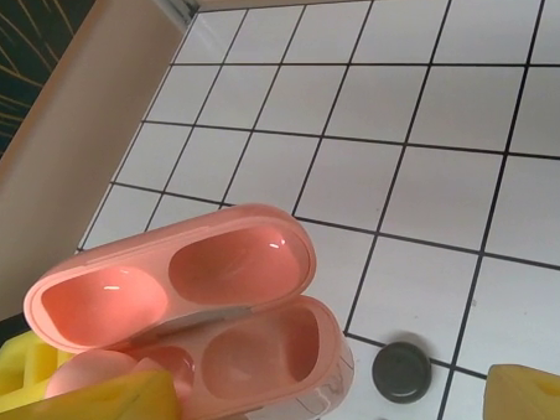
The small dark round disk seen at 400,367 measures 1.8in across.
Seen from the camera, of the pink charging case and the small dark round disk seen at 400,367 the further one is the small dark round disk.
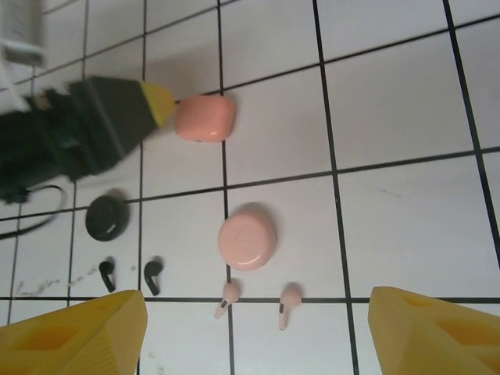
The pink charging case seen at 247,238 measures 1.9in across.
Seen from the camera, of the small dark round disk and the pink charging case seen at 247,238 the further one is the small dark round disk.
